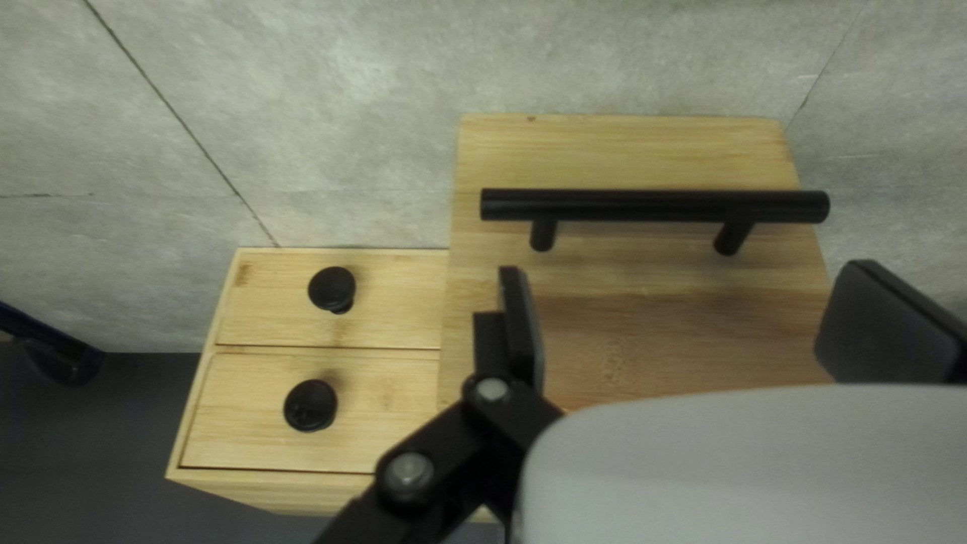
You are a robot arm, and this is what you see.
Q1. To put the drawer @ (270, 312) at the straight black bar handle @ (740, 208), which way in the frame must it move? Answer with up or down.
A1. up

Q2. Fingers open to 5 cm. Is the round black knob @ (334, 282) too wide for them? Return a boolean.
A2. false

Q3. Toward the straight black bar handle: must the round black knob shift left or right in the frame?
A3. right

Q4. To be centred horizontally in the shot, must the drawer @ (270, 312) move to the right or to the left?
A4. right

